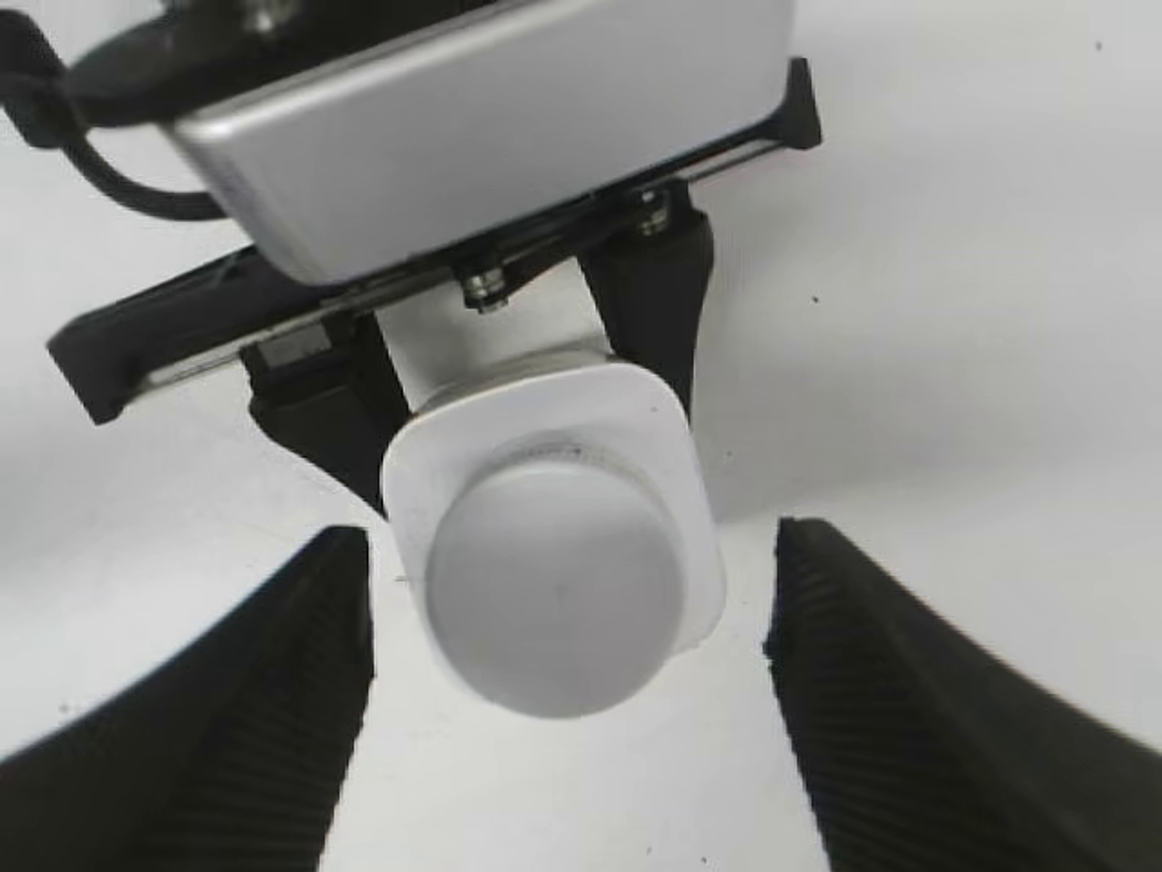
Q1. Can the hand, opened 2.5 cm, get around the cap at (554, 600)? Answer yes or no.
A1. No

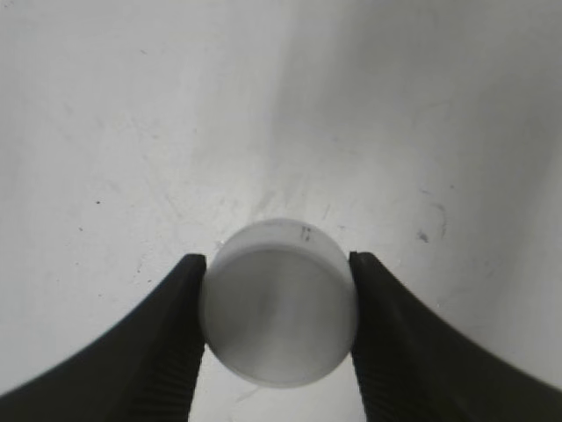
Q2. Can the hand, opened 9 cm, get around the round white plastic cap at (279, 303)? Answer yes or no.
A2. Yes

